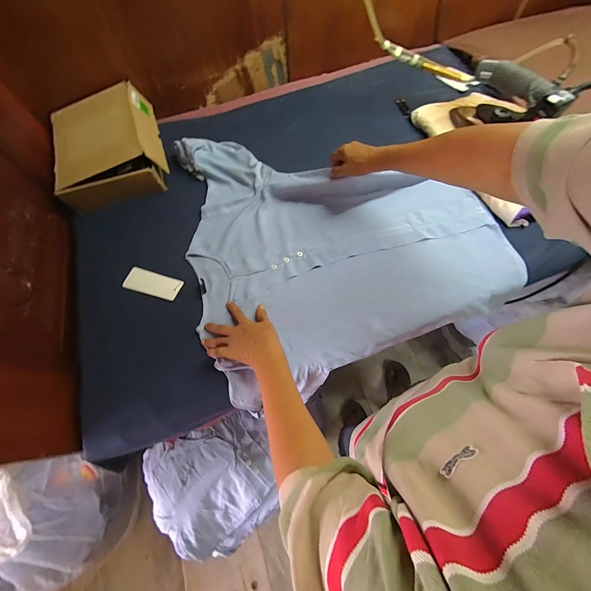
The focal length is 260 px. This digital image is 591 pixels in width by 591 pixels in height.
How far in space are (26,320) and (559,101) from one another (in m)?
1.063

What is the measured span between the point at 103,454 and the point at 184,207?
51.4cm

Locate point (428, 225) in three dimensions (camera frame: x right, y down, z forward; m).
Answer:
(0.287, -0.152, 0.568)

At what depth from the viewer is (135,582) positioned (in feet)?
3.491

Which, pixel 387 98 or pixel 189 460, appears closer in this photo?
pixel 189 460

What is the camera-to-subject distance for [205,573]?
0.960m

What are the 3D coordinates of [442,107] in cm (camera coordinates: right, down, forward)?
(39.0, -49.9, 69.6)

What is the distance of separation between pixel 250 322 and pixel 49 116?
0.744 meters

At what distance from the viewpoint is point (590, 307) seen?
0.220m

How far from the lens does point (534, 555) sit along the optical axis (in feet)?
0.404

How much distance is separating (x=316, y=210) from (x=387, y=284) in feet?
0.774

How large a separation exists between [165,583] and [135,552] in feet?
0.570

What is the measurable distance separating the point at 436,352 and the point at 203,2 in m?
1.481

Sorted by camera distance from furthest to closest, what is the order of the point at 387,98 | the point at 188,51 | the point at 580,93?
the point at 387,98 > the point at 188,51 > the point at 580,93

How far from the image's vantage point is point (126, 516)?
0.980 meters

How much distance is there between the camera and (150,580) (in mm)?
1059

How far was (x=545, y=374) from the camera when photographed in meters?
0.209

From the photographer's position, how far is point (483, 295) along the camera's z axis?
0.499 metres

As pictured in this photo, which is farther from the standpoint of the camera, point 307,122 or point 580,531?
point 307,122

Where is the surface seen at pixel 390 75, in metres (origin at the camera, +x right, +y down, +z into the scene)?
(0.276, -0.640, 0.766)

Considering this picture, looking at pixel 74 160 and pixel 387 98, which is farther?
pixel 387 98

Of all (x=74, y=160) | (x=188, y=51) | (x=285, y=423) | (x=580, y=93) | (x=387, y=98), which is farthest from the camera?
(x=387, y=98)

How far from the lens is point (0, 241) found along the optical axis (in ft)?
1.469
